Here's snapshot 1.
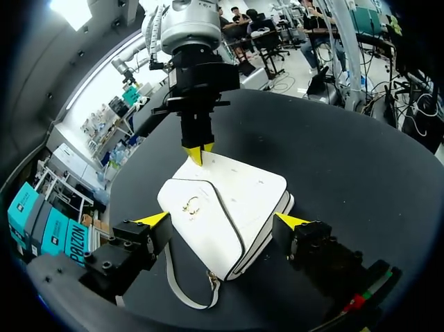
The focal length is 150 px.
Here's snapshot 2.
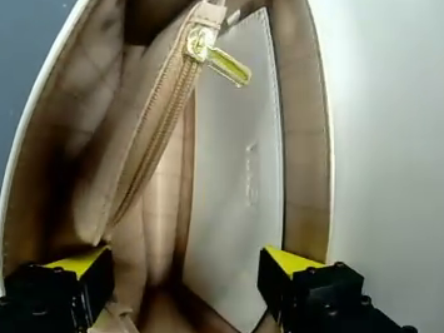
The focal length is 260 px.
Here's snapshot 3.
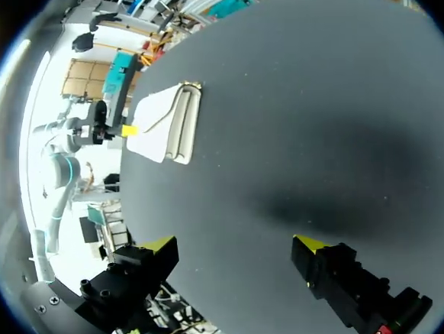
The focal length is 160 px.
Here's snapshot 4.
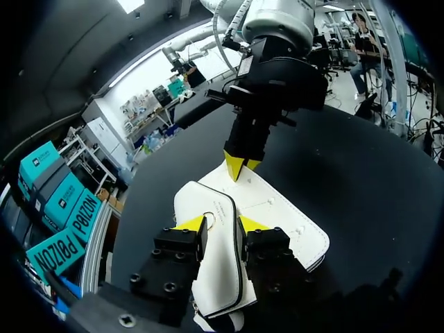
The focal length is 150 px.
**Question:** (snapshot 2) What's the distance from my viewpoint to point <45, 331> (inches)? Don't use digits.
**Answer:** two inches

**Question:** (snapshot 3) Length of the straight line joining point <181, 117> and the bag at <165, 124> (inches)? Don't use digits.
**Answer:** one inch

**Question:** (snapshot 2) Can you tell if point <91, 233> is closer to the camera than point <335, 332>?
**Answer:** no

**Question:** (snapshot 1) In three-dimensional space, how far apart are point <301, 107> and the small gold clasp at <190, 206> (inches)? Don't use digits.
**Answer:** twelve inches

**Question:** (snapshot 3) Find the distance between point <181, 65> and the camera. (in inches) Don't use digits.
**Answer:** thirteen inches

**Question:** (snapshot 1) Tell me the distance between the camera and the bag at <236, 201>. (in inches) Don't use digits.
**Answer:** seven inches

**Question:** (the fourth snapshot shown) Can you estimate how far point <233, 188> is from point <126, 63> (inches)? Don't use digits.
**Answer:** one hundred eighty-nine inches

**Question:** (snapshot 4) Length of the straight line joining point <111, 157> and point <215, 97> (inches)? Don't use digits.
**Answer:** one hundred sixty-three inches

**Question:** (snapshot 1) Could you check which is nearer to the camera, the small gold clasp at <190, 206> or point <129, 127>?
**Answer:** the small gold clasp at <190, 206>

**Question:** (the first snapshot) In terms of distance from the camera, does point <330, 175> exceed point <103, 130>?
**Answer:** no

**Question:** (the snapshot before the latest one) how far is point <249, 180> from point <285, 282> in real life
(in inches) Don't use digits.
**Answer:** five inches

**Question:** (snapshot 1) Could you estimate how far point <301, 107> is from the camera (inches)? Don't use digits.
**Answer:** eleven inches

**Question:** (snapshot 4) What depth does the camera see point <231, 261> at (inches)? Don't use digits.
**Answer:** four inches

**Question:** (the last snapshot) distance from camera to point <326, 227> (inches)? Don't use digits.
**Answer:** five inches

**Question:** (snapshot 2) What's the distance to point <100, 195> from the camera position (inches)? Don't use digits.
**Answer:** three inches

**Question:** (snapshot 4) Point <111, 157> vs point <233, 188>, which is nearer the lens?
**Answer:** point <233, 188>

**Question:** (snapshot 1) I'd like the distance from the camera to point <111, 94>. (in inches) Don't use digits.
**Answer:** one hundred twenty-one inches

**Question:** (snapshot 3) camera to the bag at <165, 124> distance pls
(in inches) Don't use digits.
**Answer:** ten inches

